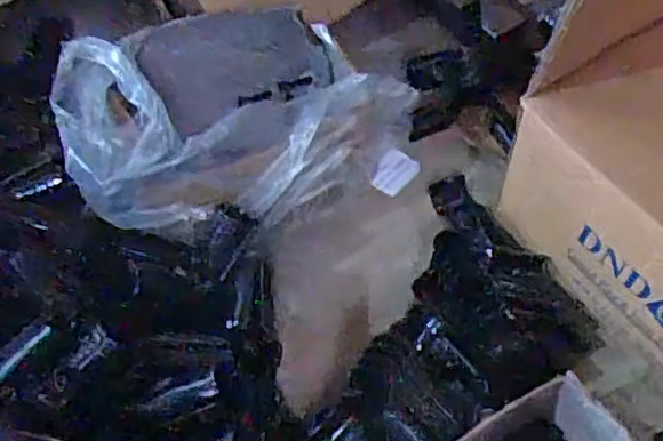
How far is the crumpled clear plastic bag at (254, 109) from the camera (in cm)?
57.0
